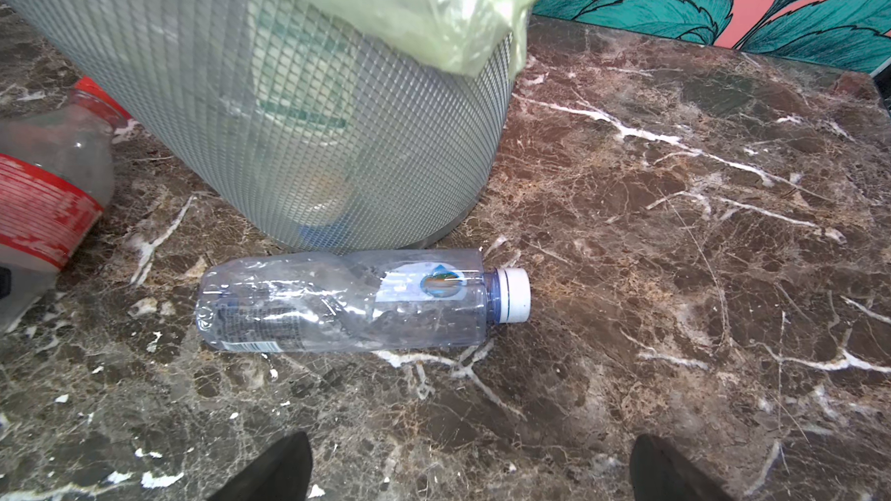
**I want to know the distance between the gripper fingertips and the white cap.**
The white cap is 11.4 centimeters away.

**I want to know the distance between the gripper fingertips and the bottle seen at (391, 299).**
The bottle seen at (391, 299) is 9.8 centimeters away.

